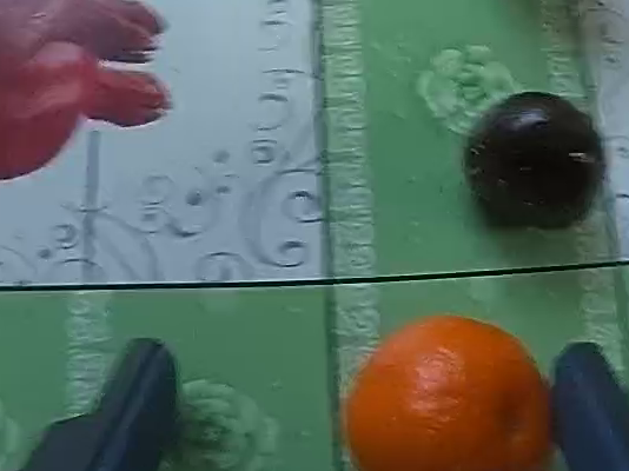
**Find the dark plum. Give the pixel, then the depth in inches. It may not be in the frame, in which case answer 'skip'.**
(x=534, y=158), 5.2 inches

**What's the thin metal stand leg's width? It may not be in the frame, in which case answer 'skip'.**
skip

